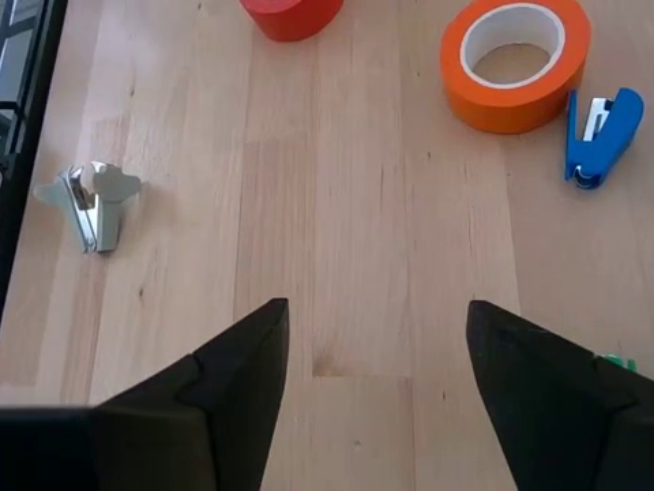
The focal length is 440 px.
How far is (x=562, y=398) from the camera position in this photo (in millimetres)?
68

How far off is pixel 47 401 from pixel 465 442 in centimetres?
24.1

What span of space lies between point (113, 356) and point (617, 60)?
297mm

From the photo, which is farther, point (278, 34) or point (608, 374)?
point (278, 34)

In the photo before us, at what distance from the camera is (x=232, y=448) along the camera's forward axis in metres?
0.067

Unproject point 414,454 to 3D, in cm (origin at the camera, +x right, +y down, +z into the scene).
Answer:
(3.7, 8.6, 18.1)

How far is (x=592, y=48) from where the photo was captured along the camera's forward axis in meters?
0.195

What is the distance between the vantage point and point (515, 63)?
205mm

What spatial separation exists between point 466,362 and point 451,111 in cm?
11.8

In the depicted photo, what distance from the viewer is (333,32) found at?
0.835ft

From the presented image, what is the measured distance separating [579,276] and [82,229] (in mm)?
273

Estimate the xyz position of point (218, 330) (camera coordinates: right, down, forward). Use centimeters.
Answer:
(-5.6, 4.4, 23.3)

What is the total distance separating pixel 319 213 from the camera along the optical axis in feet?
0.747

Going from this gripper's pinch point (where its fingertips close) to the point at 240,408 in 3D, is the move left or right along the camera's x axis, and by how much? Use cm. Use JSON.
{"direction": "left", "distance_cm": 2.8}

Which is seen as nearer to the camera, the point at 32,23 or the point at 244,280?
the point at 244,280

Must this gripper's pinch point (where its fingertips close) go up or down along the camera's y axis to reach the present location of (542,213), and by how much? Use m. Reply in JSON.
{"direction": "up", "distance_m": 0.032}

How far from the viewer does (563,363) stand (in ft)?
0.232

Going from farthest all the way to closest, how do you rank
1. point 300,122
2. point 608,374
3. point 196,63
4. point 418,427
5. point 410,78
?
point 196,63, point 300,122, point 410,78, point 418,427, point 608,374

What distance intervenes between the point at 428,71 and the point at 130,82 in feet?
0.693

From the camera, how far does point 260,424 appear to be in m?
0.082

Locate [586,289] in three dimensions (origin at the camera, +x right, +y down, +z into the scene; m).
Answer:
(0.104, 0.018, 0.172)

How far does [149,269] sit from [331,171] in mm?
123

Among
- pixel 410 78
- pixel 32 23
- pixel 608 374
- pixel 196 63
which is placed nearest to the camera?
pixel 608 374

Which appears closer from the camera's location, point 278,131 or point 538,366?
point 538,366

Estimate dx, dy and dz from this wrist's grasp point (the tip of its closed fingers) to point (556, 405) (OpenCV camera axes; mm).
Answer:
(22, 8, -39)

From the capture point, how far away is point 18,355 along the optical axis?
28.7 cm

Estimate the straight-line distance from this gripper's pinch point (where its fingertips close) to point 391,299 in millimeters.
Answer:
94
